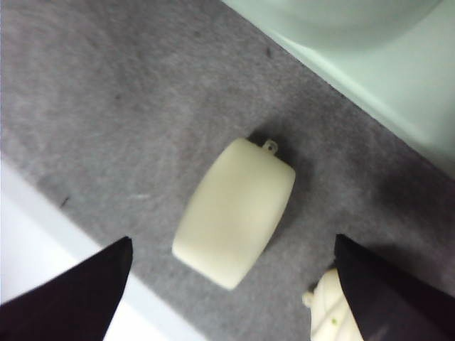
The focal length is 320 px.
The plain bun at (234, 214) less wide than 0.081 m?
Yes.
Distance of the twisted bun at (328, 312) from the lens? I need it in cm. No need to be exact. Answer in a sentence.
In camera coordinates, the twisted bun at (328, 312) has a depth of 14 cm.
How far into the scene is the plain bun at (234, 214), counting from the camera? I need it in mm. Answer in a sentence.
From where the picture was taken, the plain bun at (234, 214) is about 127 mm away.
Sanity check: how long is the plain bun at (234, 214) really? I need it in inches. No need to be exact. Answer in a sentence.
The maximum extent of the plain bun at (234, 214) is roughly 3 in.
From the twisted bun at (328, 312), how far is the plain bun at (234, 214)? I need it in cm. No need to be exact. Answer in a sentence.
The vector from the twisted bun at (328, 312) to the plain bun at (234, 214) has a length of 6 cm.
